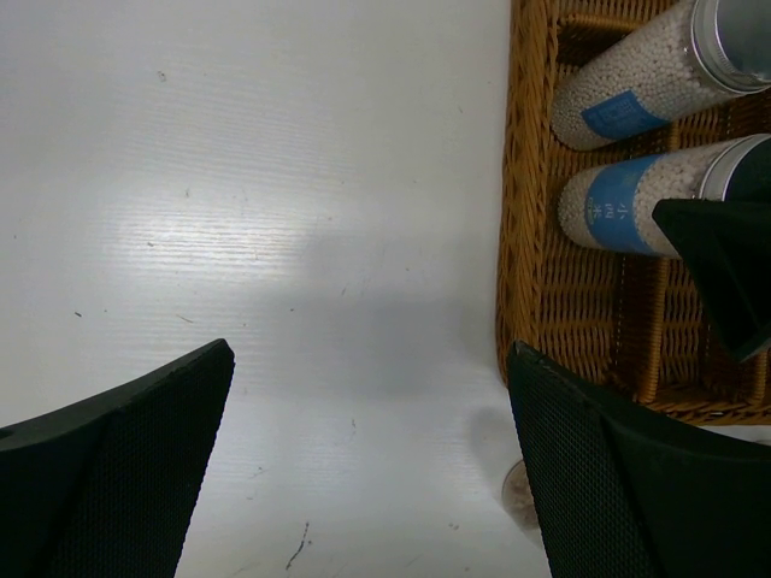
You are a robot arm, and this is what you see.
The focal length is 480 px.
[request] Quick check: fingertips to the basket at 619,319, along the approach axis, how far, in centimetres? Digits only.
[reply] 14.2
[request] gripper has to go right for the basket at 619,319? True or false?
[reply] True.
